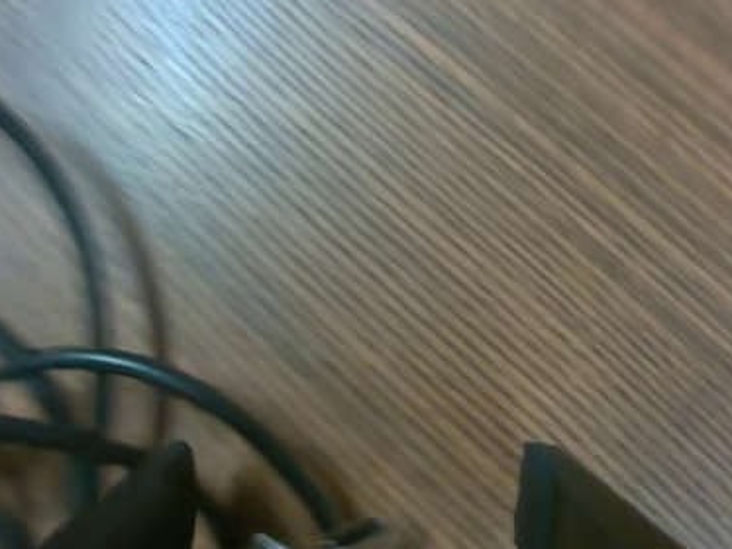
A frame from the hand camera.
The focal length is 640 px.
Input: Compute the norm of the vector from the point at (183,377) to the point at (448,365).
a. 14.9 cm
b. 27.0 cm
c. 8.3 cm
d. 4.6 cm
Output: d
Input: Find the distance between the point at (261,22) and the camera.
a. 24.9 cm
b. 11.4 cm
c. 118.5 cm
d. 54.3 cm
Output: b
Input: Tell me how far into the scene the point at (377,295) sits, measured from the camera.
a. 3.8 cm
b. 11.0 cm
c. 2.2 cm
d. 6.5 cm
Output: b
